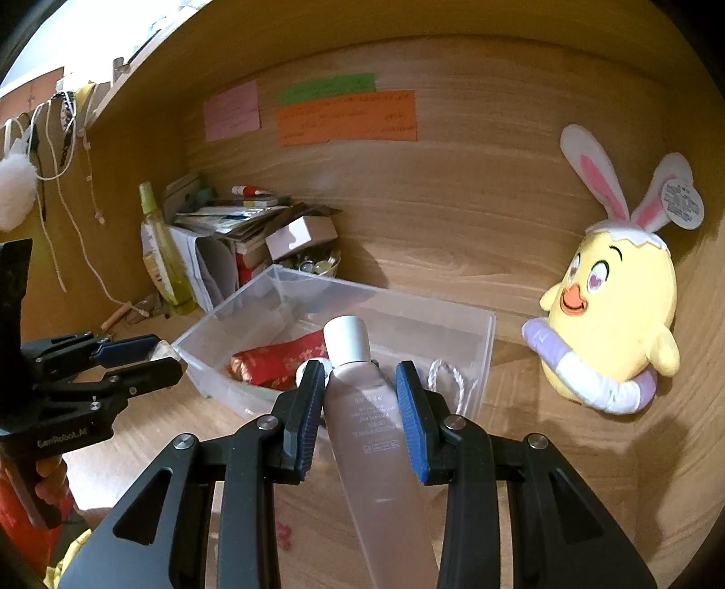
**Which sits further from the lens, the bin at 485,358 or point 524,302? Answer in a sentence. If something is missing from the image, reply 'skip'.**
It would be point 524,302.

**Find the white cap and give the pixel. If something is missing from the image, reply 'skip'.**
348,341

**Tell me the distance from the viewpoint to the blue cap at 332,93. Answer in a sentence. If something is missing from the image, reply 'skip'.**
skip

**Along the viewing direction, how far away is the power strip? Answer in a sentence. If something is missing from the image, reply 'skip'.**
skip

